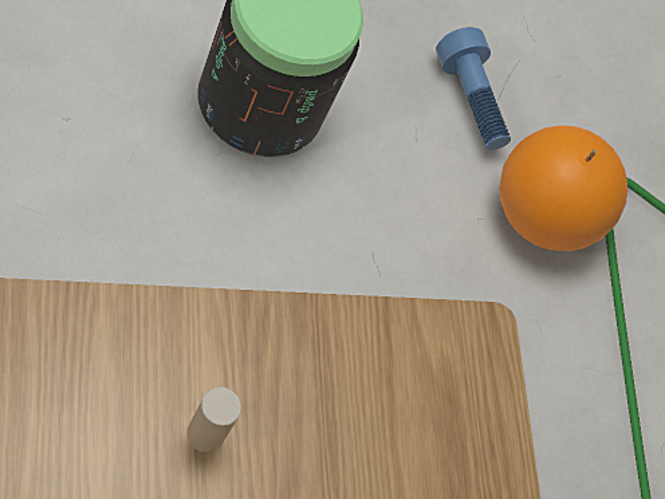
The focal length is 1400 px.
Question: Estimate depth: the bolt seen at (468,63). [cm]
Answer: 83.2 cm.

Question: The cylinder seen at (213,419) is how far from the camera in cm?
Answer: 66.9 cm.

Question: distance camera the jar seen at (280,55)
[cm]
Answer: 70.7 cm.

Question: I need the actual distance from the jar seen at (280,55) to the bolt seen at (468,63), not the on-screen one. [cm]
Answer: 16.5 cm.

